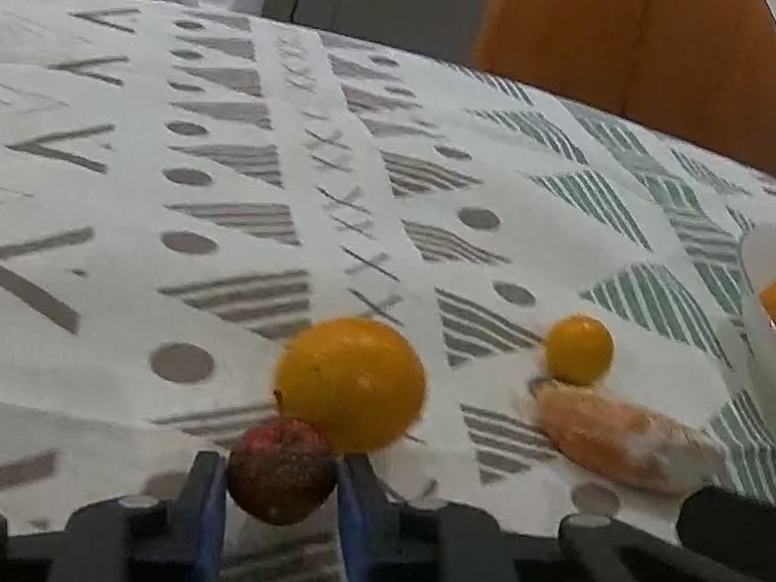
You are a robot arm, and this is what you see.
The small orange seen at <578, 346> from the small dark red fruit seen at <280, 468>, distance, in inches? Somewhere around 6 in.
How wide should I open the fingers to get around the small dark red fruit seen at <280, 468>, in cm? Best guess: 2 cm.
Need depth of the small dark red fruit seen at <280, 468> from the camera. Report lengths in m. Estimated at 0.14 m.
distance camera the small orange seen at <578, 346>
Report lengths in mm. About 237 mm.
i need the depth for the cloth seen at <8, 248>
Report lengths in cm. Somewhere near 22 cm.
